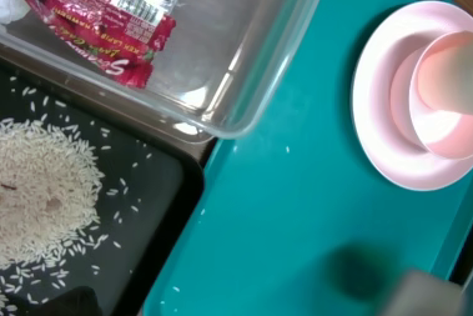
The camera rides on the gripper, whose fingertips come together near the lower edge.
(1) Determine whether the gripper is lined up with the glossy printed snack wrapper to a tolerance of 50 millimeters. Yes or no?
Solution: No.
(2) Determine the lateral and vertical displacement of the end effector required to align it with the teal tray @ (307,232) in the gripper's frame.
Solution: Right: 11 millimeters, then down: 160 millimeters.
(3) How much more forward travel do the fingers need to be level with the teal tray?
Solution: 255 millimeters.
